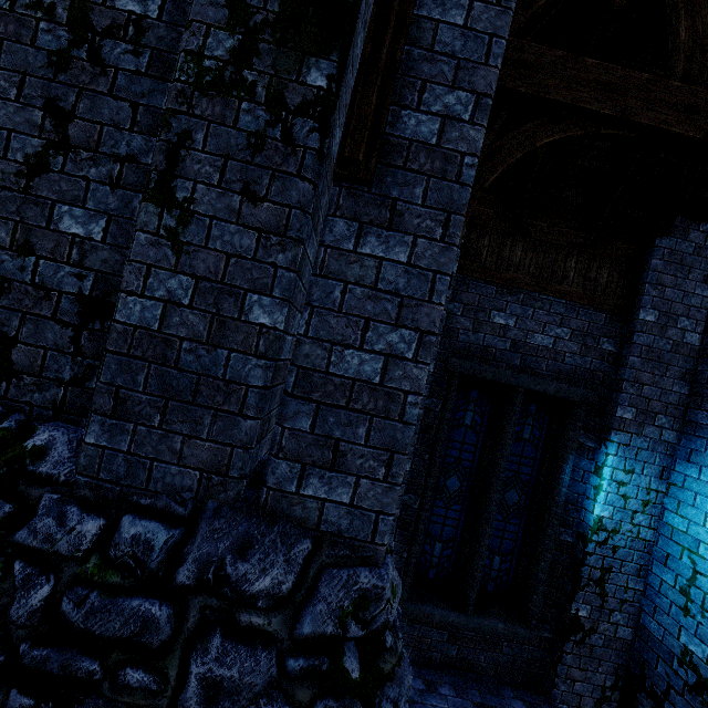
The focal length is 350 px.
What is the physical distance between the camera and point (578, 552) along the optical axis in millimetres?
5375

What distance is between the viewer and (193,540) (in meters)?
1.98

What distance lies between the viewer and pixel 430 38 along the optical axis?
7.05ft

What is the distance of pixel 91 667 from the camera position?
1757mm

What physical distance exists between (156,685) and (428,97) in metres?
3.54

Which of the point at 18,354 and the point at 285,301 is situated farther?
the point at 18,354

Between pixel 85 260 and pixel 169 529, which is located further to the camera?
pixel 85 260

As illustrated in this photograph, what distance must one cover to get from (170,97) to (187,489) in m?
2.33

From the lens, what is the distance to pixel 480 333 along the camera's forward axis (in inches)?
215

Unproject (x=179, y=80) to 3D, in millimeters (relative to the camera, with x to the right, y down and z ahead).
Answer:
(-1035, -1627, 2104)

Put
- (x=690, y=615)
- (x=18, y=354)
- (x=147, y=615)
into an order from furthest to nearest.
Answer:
(x=690, y=615), (x=18, y=354), (x=147, y=615)

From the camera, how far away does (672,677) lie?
185 inches

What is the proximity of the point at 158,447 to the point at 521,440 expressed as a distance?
5498 millimetres

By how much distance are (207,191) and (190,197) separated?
0.10 metres

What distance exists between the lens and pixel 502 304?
5484 millimetres

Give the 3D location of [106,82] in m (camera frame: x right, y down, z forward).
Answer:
(-1.66, -1.82, 2.38)

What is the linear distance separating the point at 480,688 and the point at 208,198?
7117 millimetres

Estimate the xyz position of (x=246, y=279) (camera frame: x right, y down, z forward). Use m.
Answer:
(-0.64, -0.44, 2.11)

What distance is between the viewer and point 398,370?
2.13 metres

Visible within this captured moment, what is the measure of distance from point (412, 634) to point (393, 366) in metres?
5.38

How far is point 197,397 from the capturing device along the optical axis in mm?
2098

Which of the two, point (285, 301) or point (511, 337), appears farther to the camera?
point (511, 337)

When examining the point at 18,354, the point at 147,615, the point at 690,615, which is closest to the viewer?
the point at 147,615
